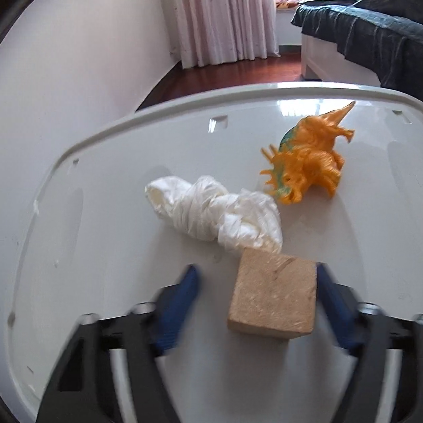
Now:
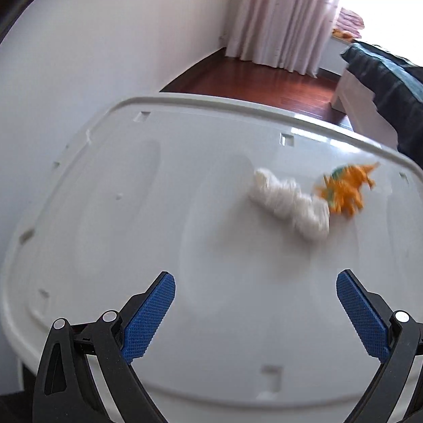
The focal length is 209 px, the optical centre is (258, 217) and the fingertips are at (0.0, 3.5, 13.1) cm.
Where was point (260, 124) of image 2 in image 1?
[186, 119]
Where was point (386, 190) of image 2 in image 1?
[381, 138]
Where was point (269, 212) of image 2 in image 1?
[190, 237]
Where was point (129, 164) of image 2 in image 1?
[60, 222]
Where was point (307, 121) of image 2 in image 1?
[241, 91]
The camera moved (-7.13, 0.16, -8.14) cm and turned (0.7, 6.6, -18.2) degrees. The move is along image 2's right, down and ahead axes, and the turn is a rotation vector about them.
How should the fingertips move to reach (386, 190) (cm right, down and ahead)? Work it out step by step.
In image 1: (381, 138)
Lens distortion: too large to triangulate
Depth ≈ 27.1 cm
Right of the camera ≈ 19.4 cm
Down from the camera ≈ -4.2 cm
Offset = (right, down, depth) - fingertips = (19.4, -4.2, 27.1) - (0.0, 3.5, 13.1) = (19.4, -7.7, 14.0) cm
Would closing now pinch that exact spot? no
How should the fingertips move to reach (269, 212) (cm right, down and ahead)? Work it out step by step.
In image 1: (190, 237)
Lens distortion: small
Corrected for the turn = (190, 237) rotated by (-0.7, -6.6, 18.2) degrees = (159, 213)
Shift in x = 159 - 269 = -110 px
Pixels from centre = 159 - 258 = -99 px
Depth = (focal length × move right - pixels from centre × move ahead) / shift = (209 × (-7.13) - (-99) × (-8.14)) / (-110) = (-1490.17 - 805.86) / (-110) = -2296.03 / (-110) = 20.9 cm
Right of the camera = (x - centre x) × depth / focal length = (269 - 258) × 20.9 / 209 = 1.1 cm
Down from the camera = (y - centre y) × depth / focal length = (212 - 217) × 20.9 / 209 = -0.5 cm
Offset = (right, down, depth) - fingertips = (1.1, -0.5, 20.9) - (0.0, 3.5, 13.1) = (1.1, -4.0, 7.8) cm
Would closing now pinch that exact spot? no
